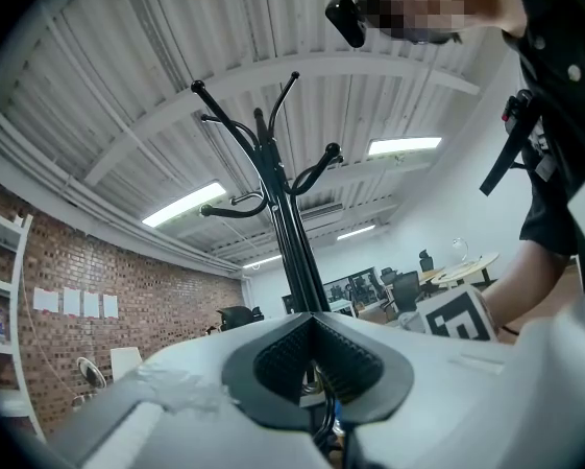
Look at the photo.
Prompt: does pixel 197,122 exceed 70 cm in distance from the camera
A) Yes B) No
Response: A) Yes

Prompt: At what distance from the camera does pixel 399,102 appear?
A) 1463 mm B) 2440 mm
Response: A) 1463 mm

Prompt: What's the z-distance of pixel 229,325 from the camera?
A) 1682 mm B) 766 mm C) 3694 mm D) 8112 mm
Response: B) 766 mm

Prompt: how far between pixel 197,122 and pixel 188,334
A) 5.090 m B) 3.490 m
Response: B) 3.490 m

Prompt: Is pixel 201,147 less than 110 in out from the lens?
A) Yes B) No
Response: A) Yes

